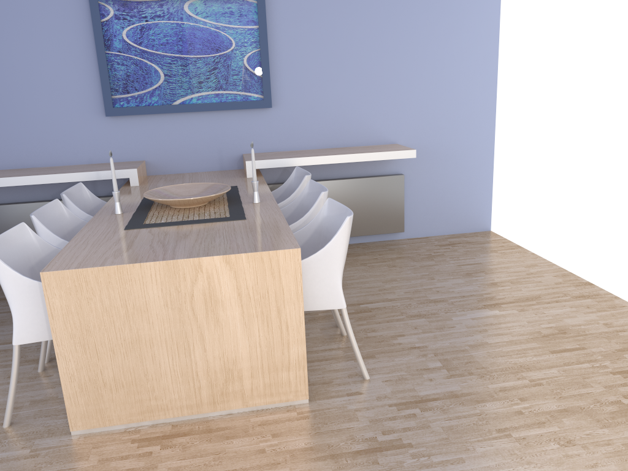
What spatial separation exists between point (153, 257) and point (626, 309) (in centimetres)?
270

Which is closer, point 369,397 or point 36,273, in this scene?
point 369,397

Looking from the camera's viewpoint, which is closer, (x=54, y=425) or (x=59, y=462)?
(x=59, y=462)

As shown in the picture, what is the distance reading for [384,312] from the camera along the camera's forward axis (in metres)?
3.31

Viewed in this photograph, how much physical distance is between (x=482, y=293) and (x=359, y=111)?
183 cm

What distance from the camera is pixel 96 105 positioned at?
4110 millimetres

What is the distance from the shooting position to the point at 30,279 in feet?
7.29

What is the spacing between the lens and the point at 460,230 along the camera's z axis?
16.1ft

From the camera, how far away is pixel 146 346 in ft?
7.26

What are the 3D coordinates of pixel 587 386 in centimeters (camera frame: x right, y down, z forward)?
(123, 68, 244)

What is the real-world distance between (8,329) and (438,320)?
8.52 ft

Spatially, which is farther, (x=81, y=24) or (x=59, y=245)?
(x=81, y=24)

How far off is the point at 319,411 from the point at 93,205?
2.28 meters

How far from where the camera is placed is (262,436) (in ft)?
7.19

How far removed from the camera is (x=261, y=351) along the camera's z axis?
2.31 m

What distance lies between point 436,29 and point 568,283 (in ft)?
7.36

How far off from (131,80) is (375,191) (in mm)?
2099

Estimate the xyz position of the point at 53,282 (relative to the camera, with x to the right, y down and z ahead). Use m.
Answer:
(-1.00, 0.18, 2.08)

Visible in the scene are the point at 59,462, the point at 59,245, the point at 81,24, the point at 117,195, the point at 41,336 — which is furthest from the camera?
the point at 81,24

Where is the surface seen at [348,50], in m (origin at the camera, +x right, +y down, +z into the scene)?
(0.28, -1.47, 4.32)

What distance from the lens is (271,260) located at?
2210 mm

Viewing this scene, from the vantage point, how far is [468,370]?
262 cm

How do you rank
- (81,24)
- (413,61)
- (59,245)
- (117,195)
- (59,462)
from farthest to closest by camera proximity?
(413,61) → (81,24) → (117,195) → (59,245) → (59,462)
